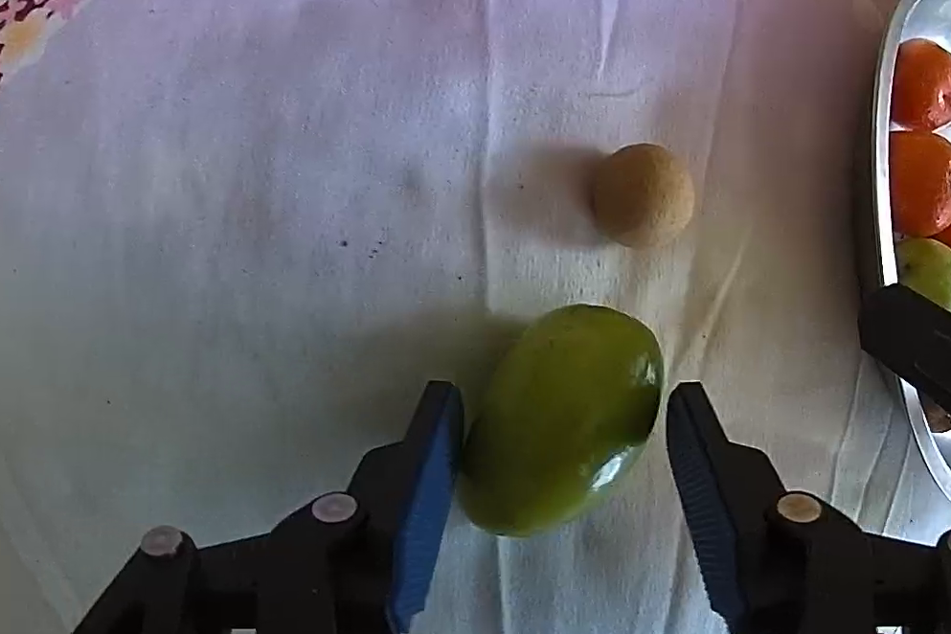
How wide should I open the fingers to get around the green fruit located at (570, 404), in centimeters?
Approximately 3 cm.
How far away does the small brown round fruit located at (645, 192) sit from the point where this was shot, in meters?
0.14 m from the camera.
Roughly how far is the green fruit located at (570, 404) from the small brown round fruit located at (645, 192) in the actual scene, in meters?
~0.05 m
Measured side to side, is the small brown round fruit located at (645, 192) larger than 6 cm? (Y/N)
N.
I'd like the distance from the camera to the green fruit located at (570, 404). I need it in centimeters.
I'd estimate 11 cm.
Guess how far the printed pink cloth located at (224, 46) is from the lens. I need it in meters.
The printed pink cloth located at (224, 46) sits about 0.12 m away.
